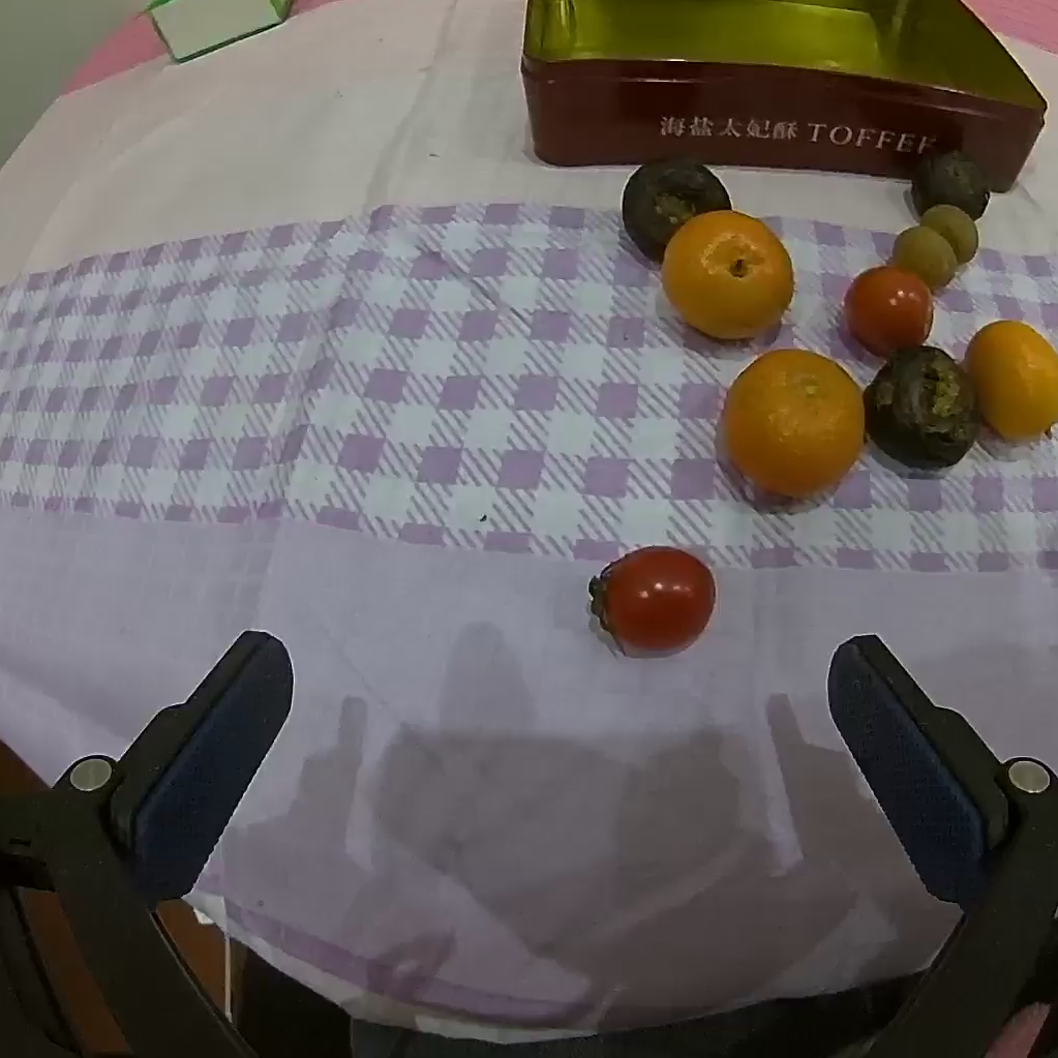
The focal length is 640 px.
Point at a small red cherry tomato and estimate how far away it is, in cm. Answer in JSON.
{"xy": [650, 598], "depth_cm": 17.6}
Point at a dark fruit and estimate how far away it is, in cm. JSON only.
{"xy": [919, 401], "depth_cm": 19.7}
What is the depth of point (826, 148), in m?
0.247
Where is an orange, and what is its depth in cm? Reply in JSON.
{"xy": [724, 275], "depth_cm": 20.7}
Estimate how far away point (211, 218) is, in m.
0.270
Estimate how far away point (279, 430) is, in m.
0.239
